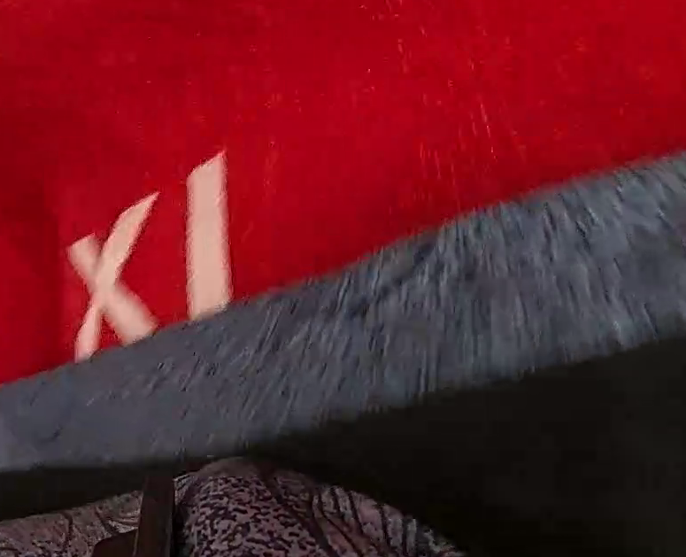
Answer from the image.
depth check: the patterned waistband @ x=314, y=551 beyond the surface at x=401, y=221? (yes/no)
No
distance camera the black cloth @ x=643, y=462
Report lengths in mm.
98 mm
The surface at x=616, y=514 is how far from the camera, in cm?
10.0 cm
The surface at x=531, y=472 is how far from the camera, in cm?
11.1 cm
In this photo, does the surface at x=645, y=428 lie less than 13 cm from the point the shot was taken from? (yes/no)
Yes
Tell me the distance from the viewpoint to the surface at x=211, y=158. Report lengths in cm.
17.4 cm
